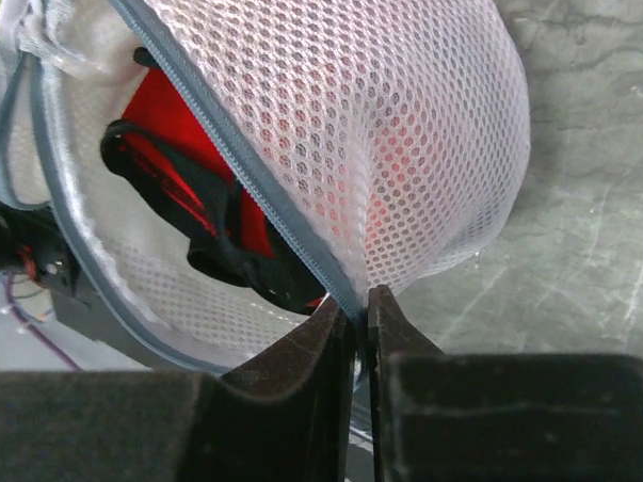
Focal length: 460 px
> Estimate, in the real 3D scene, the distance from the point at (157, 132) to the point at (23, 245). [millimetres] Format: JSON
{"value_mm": 349}
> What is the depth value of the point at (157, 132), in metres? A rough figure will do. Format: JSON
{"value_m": 0.21}
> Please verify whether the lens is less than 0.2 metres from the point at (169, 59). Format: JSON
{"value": true}
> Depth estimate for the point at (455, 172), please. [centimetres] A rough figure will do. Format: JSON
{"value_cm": 16}
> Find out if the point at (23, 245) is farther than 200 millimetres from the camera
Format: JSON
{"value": true}
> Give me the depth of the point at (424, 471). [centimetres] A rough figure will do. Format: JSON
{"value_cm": 3}
